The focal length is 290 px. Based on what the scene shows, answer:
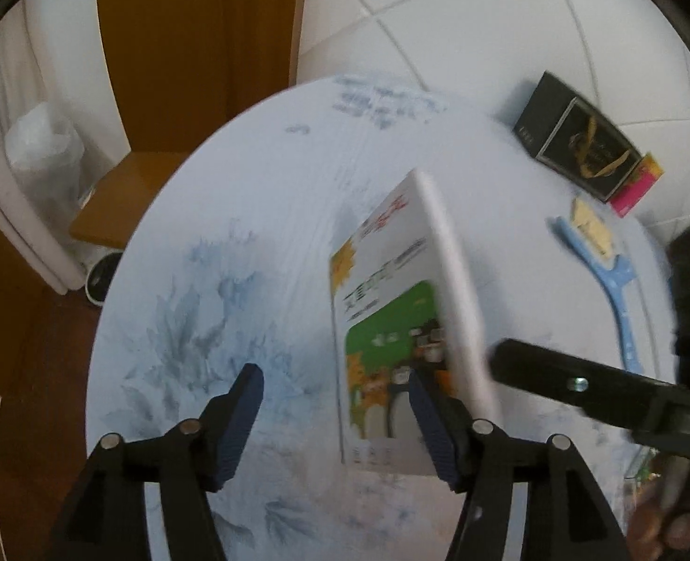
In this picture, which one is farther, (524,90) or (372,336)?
(524,90)

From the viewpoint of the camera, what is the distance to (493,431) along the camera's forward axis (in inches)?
2.76

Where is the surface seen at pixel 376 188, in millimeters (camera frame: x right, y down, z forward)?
(33, -96, 292)

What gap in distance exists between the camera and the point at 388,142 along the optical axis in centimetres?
34.7

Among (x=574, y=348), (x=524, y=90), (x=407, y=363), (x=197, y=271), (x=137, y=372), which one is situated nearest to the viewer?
(x=407, y=363)

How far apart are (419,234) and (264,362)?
0.128 metres

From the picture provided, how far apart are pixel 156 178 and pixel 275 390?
571mm

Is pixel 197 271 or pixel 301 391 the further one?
pixel 197 271

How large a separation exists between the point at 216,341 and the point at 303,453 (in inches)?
3.77

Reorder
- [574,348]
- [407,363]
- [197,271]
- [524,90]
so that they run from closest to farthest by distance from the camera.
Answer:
[407,363] → [197,271] → [574,348] → [524,90]

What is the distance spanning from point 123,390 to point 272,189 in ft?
0.720

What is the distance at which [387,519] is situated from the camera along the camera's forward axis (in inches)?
5.56

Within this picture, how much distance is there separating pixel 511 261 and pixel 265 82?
0.499 metres

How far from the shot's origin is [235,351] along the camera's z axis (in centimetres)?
18.3

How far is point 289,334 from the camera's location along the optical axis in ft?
0.647

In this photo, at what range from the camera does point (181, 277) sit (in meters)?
0.203

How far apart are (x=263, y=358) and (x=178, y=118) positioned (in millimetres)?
559

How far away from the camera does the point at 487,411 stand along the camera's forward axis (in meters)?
0.090

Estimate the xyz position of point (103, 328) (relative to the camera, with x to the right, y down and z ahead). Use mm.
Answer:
(-189, 35, 167)

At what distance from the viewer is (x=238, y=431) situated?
0.260ft

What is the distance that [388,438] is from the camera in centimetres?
13.0

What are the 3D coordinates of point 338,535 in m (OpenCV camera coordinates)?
(-0.002, 0.162, 0.131)
